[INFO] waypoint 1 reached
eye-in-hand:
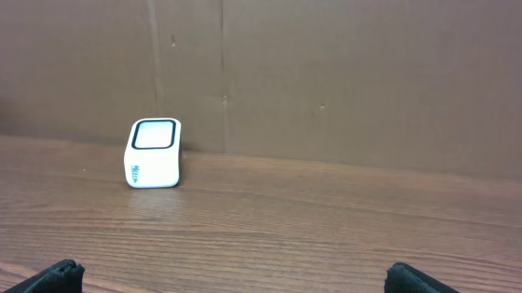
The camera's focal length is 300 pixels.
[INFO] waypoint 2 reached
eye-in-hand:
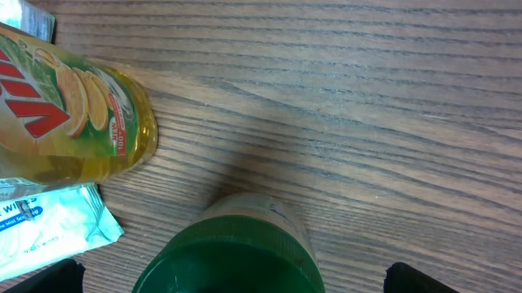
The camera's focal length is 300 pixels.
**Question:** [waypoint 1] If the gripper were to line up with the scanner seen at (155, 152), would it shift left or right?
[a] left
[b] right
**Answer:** a

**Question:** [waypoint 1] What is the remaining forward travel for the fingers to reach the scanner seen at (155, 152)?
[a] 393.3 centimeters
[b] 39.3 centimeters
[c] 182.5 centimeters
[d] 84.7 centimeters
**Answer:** b

